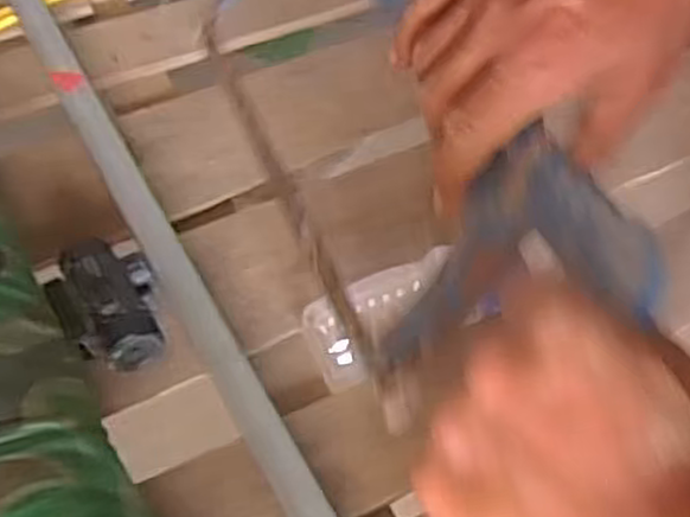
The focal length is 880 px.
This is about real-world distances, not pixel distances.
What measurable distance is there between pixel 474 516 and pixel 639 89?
18.8 centimetres

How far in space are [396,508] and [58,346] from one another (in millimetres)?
237

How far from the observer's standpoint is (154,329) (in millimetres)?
629

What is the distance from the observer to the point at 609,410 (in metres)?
0.252

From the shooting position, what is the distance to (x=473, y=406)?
0.266 metres

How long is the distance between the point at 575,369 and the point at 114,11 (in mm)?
752

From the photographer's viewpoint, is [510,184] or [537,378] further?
[510,184]

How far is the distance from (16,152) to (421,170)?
0.348m

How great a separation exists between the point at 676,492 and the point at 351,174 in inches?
20.92

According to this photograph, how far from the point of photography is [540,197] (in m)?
0.326

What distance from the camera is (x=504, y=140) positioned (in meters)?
0.346

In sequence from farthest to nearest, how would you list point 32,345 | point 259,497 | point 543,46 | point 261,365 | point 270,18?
point 270,18 > point 261,365 > point 259,497 > point 32,345 > point 543,46

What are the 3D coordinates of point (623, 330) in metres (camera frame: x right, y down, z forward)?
(0.086, 0.022, 0.266)

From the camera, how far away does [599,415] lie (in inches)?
9.92

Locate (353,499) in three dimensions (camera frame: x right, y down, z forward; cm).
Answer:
(0.6, 16.1, 58.6)

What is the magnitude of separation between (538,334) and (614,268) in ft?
0.173

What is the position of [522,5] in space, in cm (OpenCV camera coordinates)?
(6.9, -9.8, 33.8)

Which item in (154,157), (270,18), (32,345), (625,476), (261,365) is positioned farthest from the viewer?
(270,18)

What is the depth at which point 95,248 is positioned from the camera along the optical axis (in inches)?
26.17

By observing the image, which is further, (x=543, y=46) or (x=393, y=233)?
(x=393, y=233)

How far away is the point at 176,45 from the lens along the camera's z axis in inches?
33.63

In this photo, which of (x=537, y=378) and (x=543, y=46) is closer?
(x=537, y=378)

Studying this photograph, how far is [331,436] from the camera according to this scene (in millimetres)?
614
